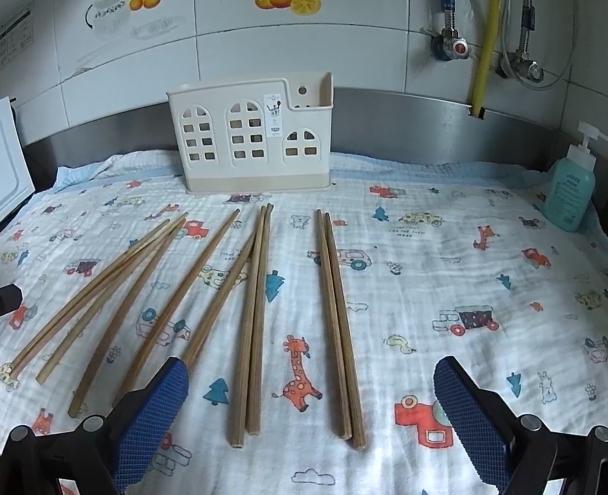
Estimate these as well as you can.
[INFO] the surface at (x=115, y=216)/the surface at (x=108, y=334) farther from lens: the surface at (x=115, y=216)
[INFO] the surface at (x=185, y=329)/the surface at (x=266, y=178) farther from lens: the surface at (x=266, y=178)
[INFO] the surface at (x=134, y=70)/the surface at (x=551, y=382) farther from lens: the surface at (x=134, y=70)
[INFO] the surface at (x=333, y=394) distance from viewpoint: 166 millimetres
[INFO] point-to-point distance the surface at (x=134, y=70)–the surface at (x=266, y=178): 354 millimetres
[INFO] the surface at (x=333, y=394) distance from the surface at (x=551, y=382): 164 millimetres
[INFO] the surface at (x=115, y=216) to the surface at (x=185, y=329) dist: 241 millimetres
